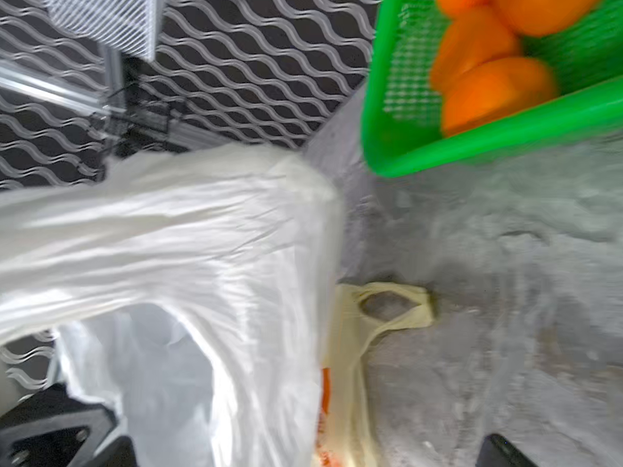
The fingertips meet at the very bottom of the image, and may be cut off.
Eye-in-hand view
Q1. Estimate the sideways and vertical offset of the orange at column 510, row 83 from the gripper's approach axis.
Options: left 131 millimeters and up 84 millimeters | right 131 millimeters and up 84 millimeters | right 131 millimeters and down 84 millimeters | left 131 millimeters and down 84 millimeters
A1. right 131 millimeters and up 84 millimeters

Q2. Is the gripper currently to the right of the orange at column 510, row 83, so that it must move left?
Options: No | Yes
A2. No

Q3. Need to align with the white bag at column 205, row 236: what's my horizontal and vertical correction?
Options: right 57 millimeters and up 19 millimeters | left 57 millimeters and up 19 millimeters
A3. left 57 millimeters and up 19 millimeters

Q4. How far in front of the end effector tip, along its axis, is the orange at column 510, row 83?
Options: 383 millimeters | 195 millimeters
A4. 195 millimeters

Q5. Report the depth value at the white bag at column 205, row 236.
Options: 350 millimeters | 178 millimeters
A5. 178 millimeters

